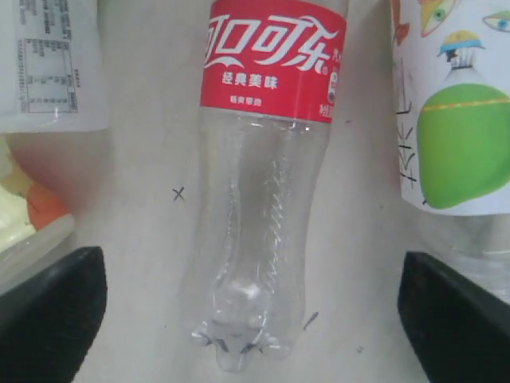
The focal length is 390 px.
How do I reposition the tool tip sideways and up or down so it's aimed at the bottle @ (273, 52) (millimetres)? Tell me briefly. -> You'd go 6 mm right and 62 mm up.
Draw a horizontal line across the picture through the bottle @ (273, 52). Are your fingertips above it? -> No.
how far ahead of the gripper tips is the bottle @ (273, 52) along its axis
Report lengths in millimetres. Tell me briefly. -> About 61 mm.
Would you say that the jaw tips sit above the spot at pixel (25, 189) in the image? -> No.
